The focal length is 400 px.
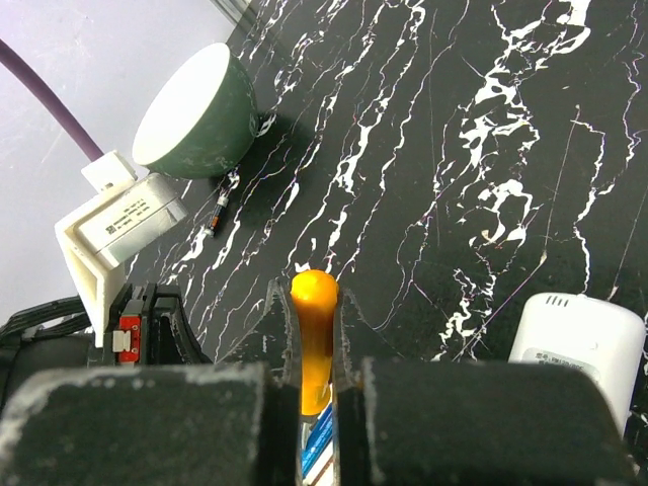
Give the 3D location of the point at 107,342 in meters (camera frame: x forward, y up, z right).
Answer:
(0.163, -0.040, -0.091)

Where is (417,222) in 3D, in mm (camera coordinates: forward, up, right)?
(256, 16, 58)

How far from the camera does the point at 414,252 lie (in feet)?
0.812

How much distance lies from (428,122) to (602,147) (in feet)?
0.380

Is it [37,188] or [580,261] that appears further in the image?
[37,188]

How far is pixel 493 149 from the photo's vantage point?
24.5cm

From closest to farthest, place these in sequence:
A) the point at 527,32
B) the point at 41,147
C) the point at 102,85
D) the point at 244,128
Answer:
the point at 527,32 < the point at 244,128 < the point at 41,147 < the point at 102,85

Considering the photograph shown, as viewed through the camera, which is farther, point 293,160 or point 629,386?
point 293,160

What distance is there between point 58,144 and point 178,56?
0.226 m

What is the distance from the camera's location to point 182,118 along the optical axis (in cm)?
45.5

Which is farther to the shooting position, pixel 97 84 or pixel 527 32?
pixel 97 84

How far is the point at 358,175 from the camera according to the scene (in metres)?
0.309

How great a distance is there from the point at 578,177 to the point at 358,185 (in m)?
0.146

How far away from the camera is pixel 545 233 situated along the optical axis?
0.204 m

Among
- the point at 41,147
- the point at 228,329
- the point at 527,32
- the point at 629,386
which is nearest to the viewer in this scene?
the point at 629,386

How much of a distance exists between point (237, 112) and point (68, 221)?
266 millimetres

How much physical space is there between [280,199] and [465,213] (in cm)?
17.4

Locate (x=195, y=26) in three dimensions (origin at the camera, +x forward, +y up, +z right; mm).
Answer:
(634, 356, -213)

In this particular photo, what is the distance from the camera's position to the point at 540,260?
20.0 cm

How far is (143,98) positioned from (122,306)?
52.8 centimetres

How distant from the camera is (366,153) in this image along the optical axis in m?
0.315

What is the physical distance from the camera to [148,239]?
0.555 feet

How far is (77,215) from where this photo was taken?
16.1cm
